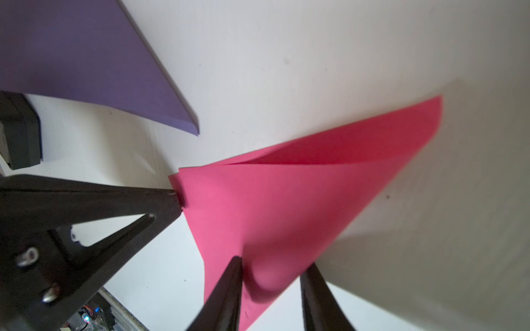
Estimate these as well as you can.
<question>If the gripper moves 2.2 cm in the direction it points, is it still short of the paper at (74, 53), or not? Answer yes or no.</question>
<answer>yes</answer>
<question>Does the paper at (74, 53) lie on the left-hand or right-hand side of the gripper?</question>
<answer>Left, no doubt.</answer>
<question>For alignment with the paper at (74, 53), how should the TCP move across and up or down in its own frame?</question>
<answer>Shift 10.3 cm to the left and 9.2 cm up.</answer>
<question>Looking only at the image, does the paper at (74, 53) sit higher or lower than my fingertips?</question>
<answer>In the image, the paper at (74, 53) appears higher than the fingertips.</answer>
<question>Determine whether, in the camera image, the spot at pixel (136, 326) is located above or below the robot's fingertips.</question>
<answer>The spot at pixel (136, 326) appears below the robot's fingertips in the camera image.</answer>
